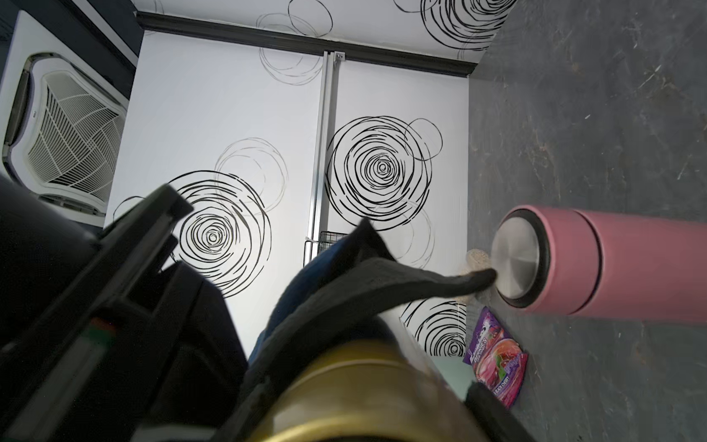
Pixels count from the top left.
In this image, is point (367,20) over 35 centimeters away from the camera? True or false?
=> true
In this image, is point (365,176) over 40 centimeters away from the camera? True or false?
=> true
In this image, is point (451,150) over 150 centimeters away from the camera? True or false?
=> false
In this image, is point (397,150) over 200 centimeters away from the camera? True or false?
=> false
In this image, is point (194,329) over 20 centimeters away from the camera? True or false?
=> false
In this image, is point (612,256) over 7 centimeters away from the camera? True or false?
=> true
